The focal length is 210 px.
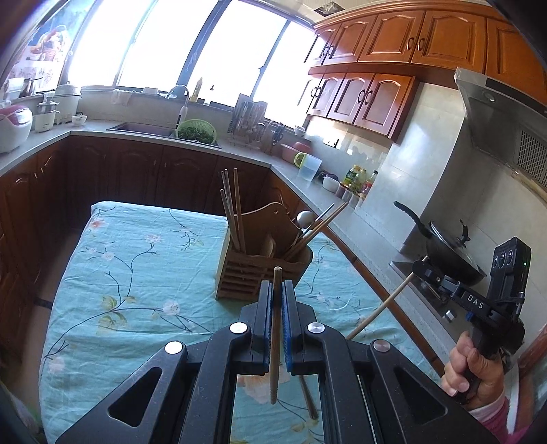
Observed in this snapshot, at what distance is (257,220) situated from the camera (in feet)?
1.24

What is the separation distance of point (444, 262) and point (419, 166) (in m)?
0.48

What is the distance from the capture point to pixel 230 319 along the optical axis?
357 millimetres

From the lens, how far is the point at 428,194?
0.76 metres

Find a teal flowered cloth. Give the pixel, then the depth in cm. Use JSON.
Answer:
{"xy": [137, 273], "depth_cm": 34.2}

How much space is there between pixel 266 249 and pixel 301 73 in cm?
199.9

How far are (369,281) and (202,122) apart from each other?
1.48 metres

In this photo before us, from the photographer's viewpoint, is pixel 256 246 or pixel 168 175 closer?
pixel 256 246

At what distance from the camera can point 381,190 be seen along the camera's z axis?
102.1 centimetres

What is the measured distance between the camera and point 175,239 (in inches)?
18.59

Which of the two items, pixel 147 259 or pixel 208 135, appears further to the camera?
pixel 208 135

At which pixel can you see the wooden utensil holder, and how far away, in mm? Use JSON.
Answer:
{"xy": [239, 273], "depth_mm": 358}

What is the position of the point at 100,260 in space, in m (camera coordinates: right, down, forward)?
(-0.350, 0.050, 0.317)

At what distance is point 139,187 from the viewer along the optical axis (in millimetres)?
1129

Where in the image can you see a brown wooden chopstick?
(275,342)

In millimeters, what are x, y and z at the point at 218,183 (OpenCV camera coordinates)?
(-368, -338, 1334)

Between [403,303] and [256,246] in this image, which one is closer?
[256,246]

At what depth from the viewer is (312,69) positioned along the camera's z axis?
1.38 metres

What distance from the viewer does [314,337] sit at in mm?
72

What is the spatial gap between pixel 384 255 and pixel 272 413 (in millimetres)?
709

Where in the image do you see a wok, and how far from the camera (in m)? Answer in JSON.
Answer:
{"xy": [448, 253], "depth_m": 0.562}
